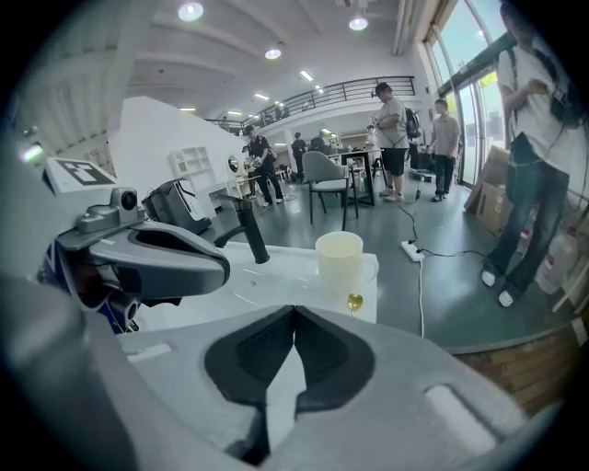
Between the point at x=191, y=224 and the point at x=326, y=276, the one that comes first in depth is the point at x=326, y=276.
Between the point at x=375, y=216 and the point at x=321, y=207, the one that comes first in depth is the point at x=375, y=216.
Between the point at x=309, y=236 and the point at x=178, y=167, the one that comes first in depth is the point at x=309, y=236.
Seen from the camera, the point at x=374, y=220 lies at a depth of 1.45 metres.
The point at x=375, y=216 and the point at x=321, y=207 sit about 0.86 metres from each other.
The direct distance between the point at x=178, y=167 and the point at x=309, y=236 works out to 3.49 metres.
